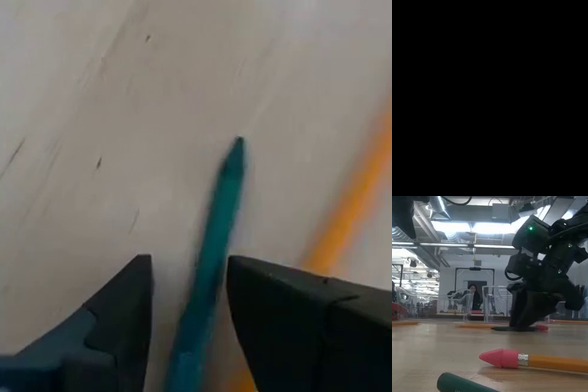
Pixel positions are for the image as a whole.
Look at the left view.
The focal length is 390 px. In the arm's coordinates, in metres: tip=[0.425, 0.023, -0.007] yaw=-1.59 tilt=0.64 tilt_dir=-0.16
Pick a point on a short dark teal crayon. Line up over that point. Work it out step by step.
Short dark teal crayon: at (209, 268)
Where the gripper would land: (193, 279)
Gap right in the image ≈ 0.004 m
Gap up in the image ≈ 0.003 m
Image right, in the arm's axes = (cos(yaw), sin(yaw)) = (cos(-1.59), sin(-1.59)) = (-0.019, -1.000)
Image up, in the arm's axes = (-sin(yaw), cos(yaw)) = (1.000, -0.019)
Move = gap right × image right + gap up × image up = 0.004 × (-0.019, -1.000) + 0.003 × (1.000, -0.019) = (0.003, -0.004) m
New position = tip + move = (0.425, 0.023) + (0.003, -0.004) = (0.428, 0.019) m
Distance to move = √(0.003² + (-0.004)²) = 0.005 m
Lined up already (within 0.02 m)? 0.005 < 0.02, so yes
